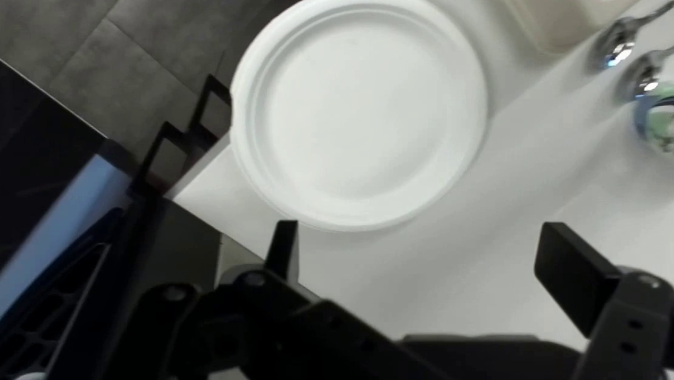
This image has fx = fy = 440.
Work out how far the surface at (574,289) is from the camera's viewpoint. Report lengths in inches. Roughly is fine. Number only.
5

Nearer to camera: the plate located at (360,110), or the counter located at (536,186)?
plate

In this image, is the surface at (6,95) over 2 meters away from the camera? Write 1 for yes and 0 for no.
0

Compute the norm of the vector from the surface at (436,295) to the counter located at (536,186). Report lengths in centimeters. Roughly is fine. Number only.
17

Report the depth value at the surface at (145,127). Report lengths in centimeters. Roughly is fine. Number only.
121

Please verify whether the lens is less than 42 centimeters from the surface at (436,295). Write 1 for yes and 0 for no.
0

